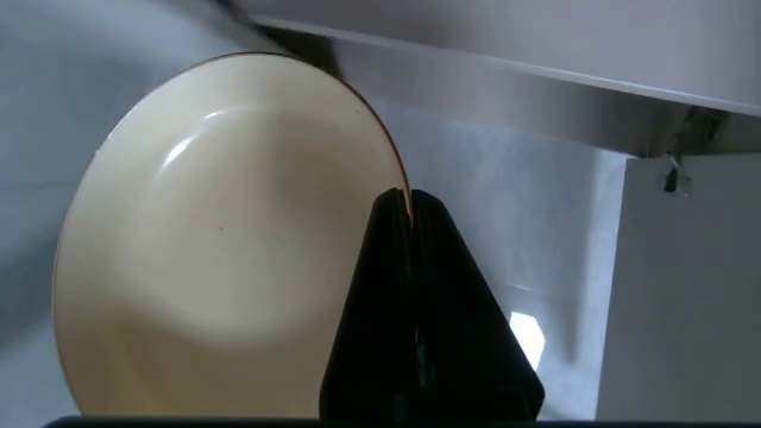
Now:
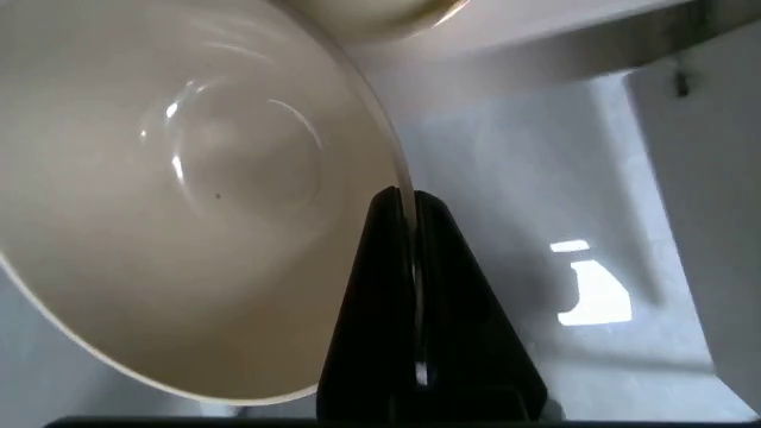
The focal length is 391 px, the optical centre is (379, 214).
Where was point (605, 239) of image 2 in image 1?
[553, 291]
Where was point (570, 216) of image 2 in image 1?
[532, 260]
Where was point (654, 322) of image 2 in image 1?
[562, 377]
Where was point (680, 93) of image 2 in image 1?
[668, 188]
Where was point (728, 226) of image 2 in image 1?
[659, 309]
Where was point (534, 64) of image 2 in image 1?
[561, 117]
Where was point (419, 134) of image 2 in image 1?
[434, 136]
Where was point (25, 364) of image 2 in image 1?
out of view
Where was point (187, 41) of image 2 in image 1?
out of view
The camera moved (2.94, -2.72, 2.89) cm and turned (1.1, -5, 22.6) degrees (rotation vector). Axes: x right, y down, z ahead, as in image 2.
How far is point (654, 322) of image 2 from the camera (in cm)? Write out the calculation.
Match in image 1: (562, 377)
Lens distortion: small
Corrected for the turn = (562, 377) rotated by (-1.1, 5, -22.6) degrees = (660, 300)
Parallax in y = 300 − 322 = -22 px
Pixels from centre = 300 − 214 = 86 px
Depth = (focal length × move down − pixels from centre × move ahead) / parallax = (391 × (-2.72) − 86 × 2.89) / (-22) = (-1063.52 − 248.54) / (-22) = -1312.06 / (-22) = 59.6 cm
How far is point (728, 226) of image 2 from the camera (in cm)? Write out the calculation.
Match in image 1: (659, 309)
Lens distortion: small
Corrected for the turn = (659, 309) rotated by (-1.1, 5, -22.6) degrees = (733, 193)
Parallax in y = 193 − 226 = -33 px
Pixels from centre = 193 − 214 = -21 px
Depth = (focal length × move down − pixels from centre × move ahead) / parallax = (391 × (-2.72) − (-21) × 2.89) / (-33) = (-1063.52 − (-60.69)) / (-33) = -1002.83 / (-33) = 30.4 cm
